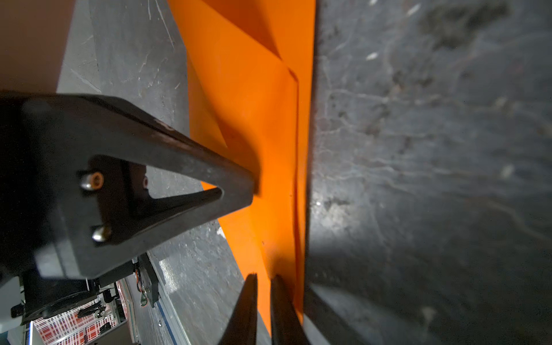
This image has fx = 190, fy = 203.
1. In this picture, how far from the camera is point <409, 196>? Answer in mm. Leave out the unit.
54
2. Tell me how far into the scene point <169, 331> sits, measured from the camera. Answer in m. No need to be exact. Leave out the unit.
0.30
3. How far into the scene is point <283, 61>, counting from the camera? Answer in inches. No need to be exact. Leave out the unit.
3
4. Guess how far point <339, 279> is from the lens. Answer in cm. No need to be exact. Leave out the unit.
7
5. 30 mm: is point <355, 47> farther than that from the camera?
Yes.
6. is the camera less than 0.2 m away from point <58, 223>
Yes.
